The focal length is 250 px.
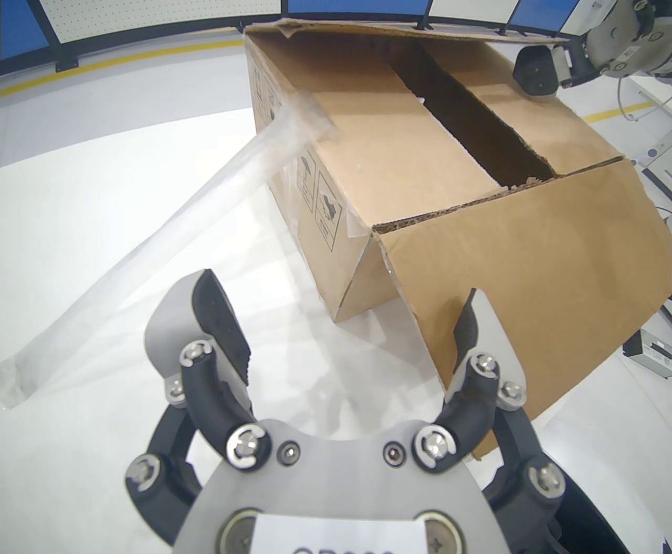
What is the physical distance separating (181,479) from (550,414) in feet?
1.155

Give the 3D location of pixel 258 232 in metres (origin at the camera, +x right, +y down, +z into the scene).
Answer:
(-0.104, -0.056, 0.309)

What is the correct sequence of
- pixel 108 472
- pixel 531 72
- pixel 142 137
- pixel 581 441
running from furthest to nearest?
pixel 581 441
pixel 142 137
pixel 531 72
pixel 108 472

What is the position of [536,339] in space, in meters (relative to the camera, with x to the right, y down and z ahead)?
(0.104, 0.033, 0.130)

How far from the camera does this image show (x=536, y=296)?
0.440 feet

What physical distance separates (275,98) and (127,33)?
2.229 metres

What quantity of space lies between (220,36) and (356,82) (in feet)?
7.473

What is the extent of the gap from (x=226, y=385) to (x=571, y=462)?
77.8 cm

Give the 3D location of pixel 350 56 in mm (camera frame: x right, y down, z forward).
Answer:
(8, -194, 212)

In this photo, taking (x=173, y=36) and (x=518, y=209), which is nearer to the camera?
(x=518, y=209)

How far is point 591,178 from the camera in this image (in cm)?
18.6

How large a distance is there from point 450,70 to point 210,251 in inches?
12.76

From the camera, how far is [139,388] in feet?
0.714

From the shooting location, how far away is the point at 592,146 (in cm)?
22.1

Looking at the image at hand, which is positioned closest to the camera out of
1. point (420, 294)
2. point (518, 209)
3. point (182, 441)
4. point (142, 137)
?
point (182, 441)

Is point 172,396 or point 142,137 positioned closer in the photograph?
point 172,396

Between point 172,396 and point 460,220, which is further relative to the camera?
point 460,220

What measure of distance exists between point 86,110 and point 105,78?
30.4cm

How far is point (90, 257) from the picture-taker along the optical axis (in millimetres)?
262

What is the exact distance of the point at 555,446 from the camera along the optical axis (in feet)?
1.663

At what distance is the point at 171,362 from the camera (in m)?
0.081

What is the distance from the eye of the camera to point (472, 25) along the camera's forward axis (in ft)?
8.173

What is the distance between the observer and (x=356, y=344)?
26.7 centimetres
